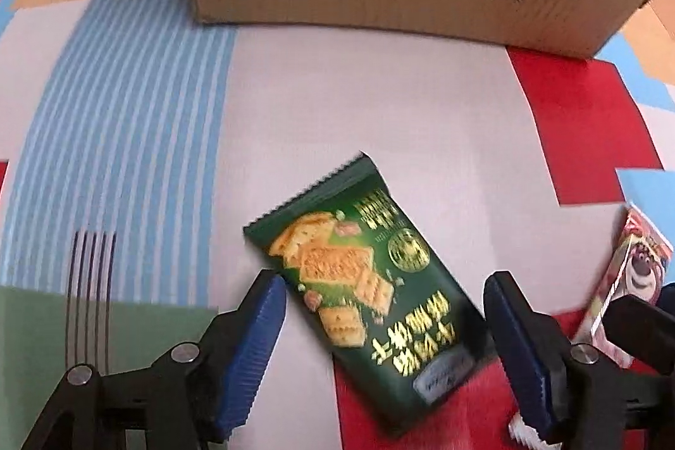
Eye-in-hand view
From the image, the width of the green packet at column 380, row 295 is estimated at 4cm.
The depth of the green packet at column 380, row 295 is 11cm.
